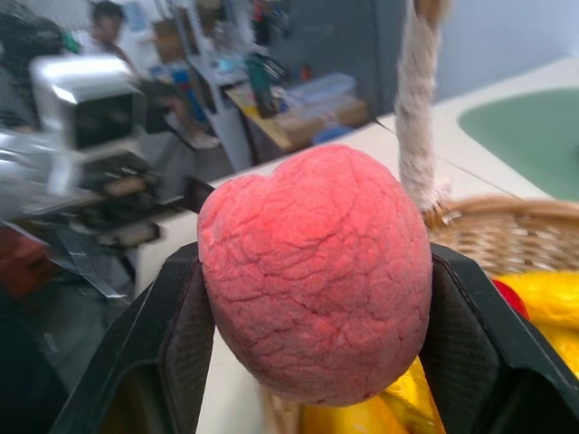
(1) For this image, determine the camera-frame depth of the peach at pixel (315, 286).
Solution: Maybe 6.5 cm.
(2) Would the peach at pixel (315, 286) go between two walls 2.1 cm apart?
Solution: No.
